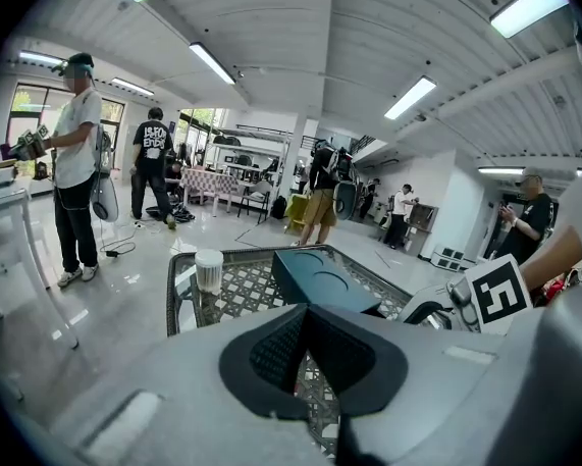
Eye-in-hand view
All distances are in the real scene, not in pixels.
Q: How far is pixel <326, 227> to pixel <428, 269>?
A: Around 255 centimeters.
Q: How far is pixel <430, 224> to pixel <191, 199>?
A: Around 542 centimeters.
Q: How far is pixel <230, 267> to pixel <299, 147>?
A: Around 358 centimeters.
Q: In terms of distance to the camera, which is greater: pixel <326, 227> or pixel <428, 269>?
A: I'd go with pixel <428, 269>.
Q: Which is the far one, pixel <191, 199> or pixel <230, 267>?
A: Probably pixel <191, 199>.
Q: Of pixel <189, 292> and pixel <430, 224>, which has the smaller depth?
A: Pixel <189, 292> is closest.
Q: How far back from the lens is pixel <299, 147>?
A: It's 331 centimeters away.
